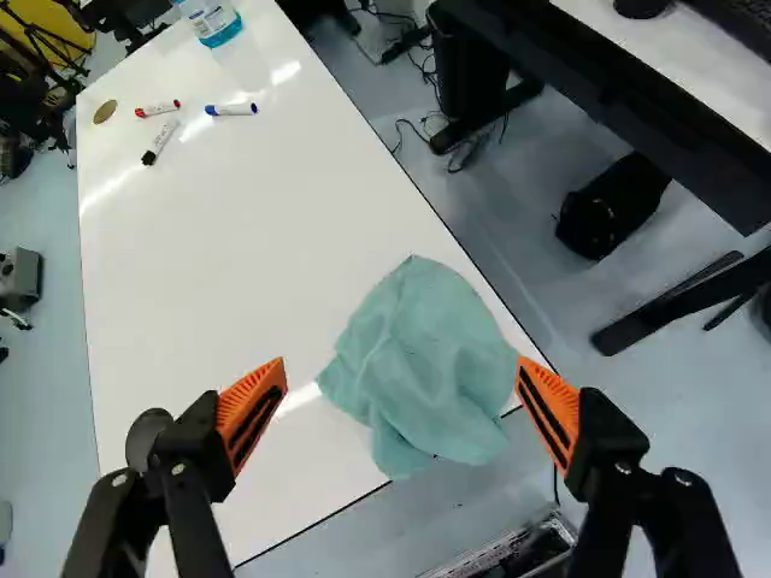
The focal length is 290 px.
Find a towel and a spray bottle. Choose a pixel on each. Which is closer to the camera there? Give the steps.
Towel: at (422, 359), depth ≈ 27.5 cm
Spray bottle: at (210, 17), depth ≈ 60.5 cm
Depths: 27.5 < 60.5
Answer: towel
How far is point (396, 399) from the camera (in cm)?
27.0
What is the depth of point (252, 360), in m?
0.374
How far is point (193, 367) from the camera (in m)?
0.391
